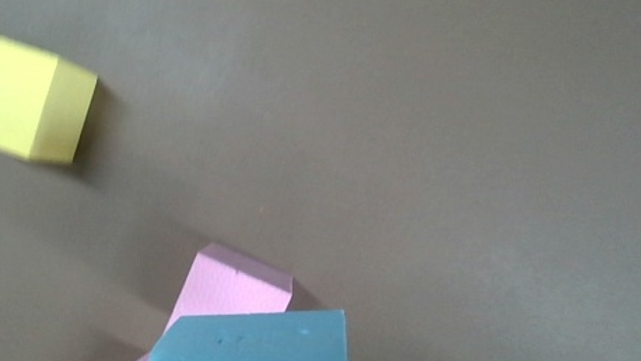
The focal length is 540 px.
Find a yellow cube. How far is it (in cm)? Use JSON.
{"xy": [18, 100], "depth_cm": 31.9}
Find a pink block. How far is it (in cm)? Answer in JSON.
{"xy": [227, 281], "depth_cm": 31.6}
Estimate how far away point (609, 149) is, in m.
0.360
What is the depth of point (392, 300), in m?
0.374
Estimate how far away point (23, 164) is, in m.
0.383
